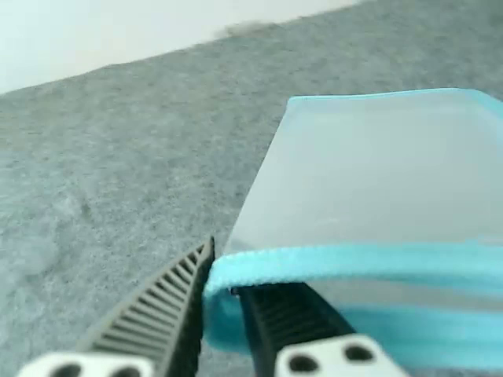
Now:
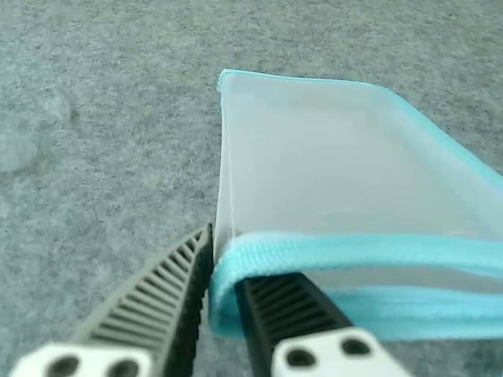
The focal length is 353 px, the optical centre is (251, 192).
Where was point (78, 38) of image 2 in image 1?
[77, 141]
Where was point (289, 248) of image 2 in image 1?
moved
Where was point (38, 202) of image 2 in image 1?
[67, 294]
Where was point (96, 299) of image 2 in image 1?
hidden
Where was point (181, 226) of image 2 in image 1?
hidden
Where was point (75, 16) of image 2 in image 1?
[72, 123]
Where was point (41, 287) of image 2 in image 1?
hidden
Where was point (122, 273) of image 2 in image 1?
hidden
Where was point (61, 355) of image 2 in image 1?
on the gripper
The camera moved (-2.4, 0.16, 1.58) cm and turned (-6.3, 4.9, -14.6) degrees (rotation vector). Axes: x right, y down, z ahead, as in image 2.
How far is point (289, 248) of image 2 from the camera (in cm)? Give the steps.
Match in image 1: it moved, so can't triangulate
Depth by eye ≈ 10.5 cm
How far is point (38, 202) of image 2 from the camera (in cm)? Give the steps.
Match in image 1: (67, 294)
Lens distortion: small
Corrected for the turn = (67, 294) rotated by (6.3, -4.9, 14.6) degrees = (15, 203)
Shift in x = 15 − 38 = -23 px
Pixels from centre = 15 − 251 = -236 px
Depth = (focal length × move right − pixels from centre × move ahead) / shift = (353 × (-2.4) − (-236) × 1.58) / (-23) = (-847.2 − (-372.88)) / (-23) = -474.32 / (-23) = 20.6 cm
